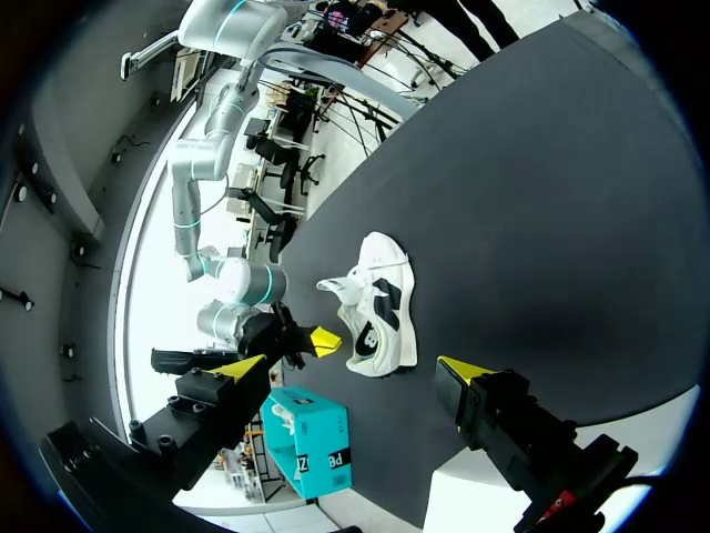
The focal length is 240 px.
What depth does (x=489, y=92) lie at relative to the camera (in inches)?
11.68

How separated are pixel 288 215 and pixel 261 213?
1.01 m

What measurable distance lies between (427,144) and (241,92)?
2.110 ft

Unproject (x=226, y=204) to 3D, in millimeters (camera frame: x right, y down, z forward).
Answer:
(-2011, -1076, 3251)

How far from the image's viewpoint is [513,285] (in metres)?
0.28

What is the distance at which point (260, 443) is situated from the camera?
8.698 ft

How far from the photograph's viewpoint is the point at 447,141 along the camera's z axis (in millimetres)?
392

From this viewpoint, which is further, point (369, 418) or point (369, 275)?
point (369, 418)

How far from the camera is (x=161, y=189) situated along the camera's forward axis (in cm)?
266.9

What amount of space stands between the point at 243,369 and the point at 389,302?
1.128ft

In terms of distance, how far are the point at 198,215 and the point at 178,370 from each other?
79.00 inches

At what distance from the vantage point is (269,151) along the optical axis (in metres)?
2.81

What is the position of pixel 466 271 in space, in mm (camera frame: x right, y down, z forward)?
(183, -1, 346)

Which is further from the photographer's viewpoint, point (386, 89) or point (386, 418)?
point (386, 89)

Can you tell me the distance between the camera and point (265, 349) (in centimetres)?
35.1

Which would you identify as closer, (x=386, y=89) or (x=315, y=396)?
(x=315, y=396)

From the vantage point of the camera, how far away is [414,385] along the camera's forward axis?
398 mm

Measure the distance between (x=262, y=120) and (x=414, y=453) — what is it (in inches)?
206.37

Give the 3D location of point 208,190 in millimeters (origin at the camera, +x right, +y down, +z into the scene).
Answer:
(-2391, -1352, 3169)

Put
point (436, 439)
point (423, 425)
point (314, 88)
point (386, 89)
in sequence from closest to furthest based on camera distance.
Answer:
point (436, 439), point (423, 425), point (386, 89), point (314, 88)

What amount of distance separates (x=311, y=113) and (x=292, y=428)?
4702 mm

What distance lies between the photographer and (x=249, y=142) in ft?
9.19

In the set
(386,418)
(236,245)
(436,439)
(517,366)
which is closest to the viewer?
(517,366)
